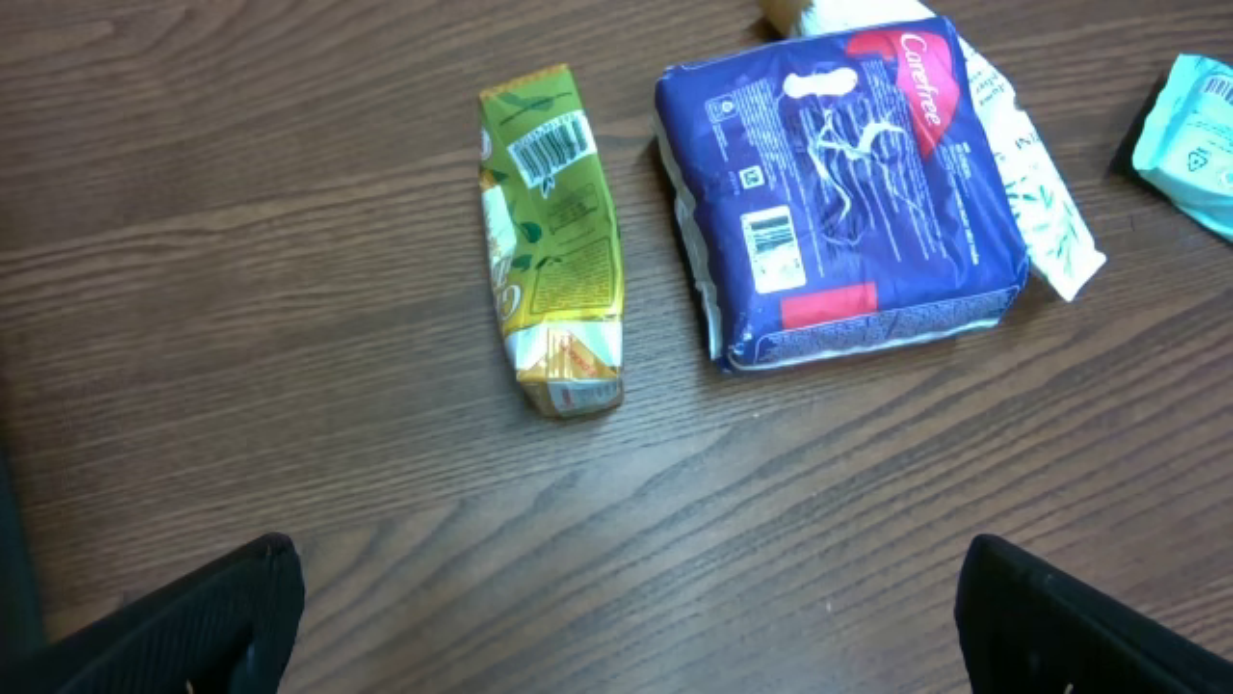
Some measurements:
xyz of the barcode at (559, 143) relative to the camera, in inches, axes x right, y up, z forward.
-0.9, 3.1, 9.6
